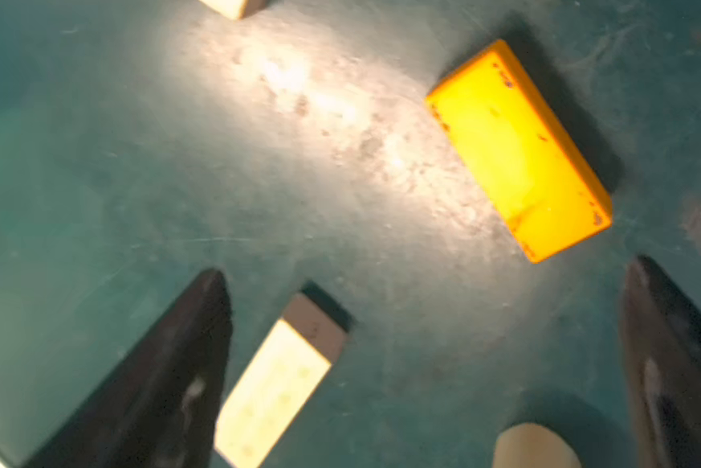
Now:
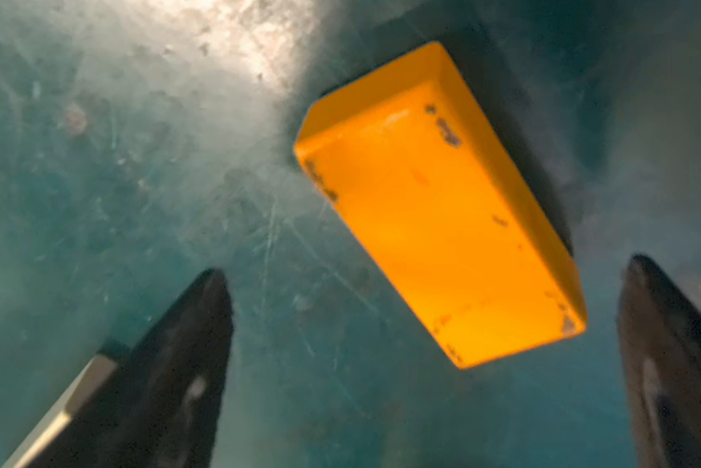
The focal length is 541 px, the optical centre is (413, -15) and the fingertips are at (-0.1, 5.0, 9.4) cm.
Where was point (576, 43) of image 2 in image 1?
[582, 35]
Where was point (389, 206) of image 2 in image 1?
[478, 133]
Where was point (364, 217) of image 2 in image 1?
[464, 143]
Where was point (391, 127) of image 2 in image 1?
[473, 79]
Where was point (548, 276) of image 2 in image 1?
[578, 179]
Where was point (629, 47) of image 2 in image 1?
[613, 33]
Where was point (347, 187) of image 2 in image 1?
[453, 122]
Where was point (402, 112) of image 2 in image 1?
[479, 69]
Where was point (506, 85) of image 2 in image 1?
[544, 64]
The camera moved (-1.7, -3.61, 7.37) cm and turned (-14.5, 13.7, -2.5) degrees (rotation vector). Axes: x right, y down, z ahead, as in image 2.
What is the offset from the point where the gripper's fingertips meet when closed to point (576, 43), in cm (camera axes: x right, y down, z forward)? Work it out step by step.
Same point in image 1: (582, 35)
Lens distortion: small
With the camera's turn undone = (582, 35) rotated by (14.5, -13.7, 2.5) degrees = (448, -98)
Parallax in y = -98 - 43 = -141 px
Pixels from centre = -98 - (-15) = -83 px
Depth = (focal length * move down - pixels from centre * move ahead) / parallax = (541 * (-3.61) - (-83) * 7.37) / (-141) = (-1953.01 - (-611.71)) / (-141) = -1341.3 / (-141) = 9.5 cm
Right of the camera = (x - centre x) * depth / focal length = (576 - 413) * 9.5 / 541 = 2.9 cm
Down from the camera = (y - centre y) * depth / focal length = (43 - (-15)) * 9.5 / 541 = 1.0 cm
Offset = (right, down, depth) - fingertips = (2.9, 1.0, 9.5) - (-0.1, 5.0, 9.4) = (3.0, -4.0, 0.1) cm
Is that point where the fingertips would close? no
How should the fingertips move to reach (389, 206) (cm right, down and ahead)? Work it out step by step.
Same point in image 1: (478, 133)
Lens distortion: small
With the camera's turn undone = (478, 133) rotated by (14.5, -13.7, 2.5) degrees = (344, -8)
Parallax in y = -8 - 206 = -214 px
Pixels from centre = -8 - (-15) = 7 px
Depth = (focal length * move down - pixels from centre * move ahead) / parallax = (541 * (-3.61) - 7 * 7.37) / (-214) = (-1953.01 - 51.59) / (-214) = -2004.6 / (-214) = 9.4 cm
Right of the camera ~ -0.4 cm
Down from the camera ~ 3.6 cm
Offset = (right, down, depth) - fingertips = (-0.4, 3.6, 9.4) - (-0.1, 5.0, 9.4) = (-0.3, -1.4, 0.0) cm
Is that point where the fingertips would close? maybe
